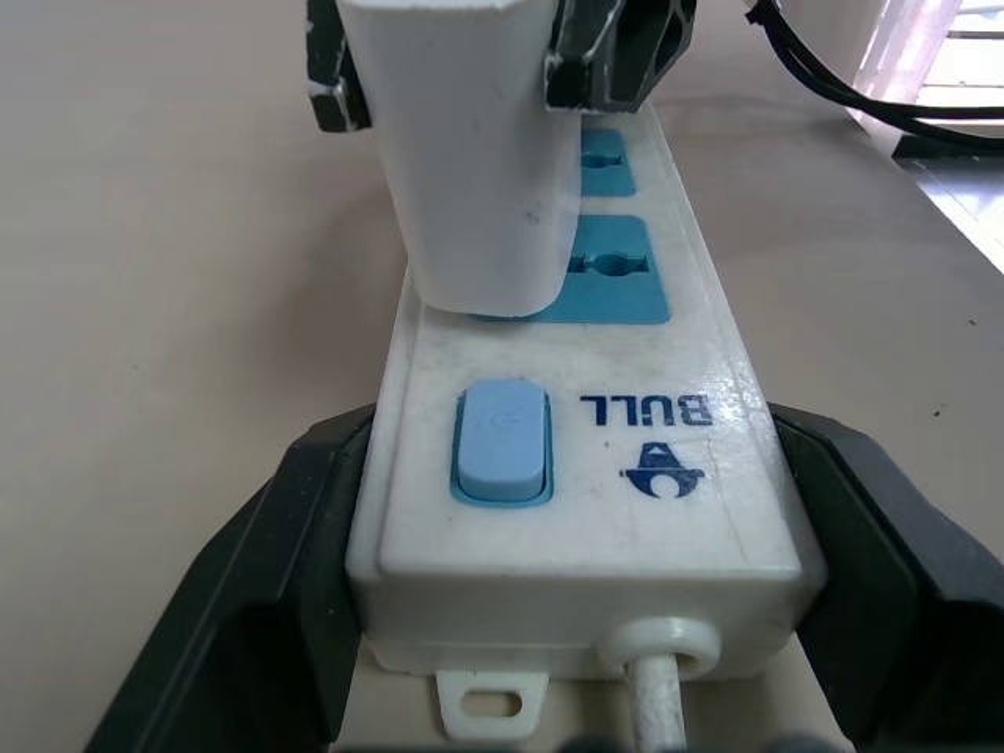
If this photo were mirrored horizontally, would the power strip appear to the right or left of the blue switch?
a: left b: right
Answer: a: left
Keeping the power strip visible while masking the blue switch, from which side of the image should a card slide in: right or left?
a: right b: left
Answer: b: left
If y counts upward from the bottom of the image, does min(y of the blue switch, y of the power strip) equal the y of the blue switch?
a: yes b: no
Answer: b: no
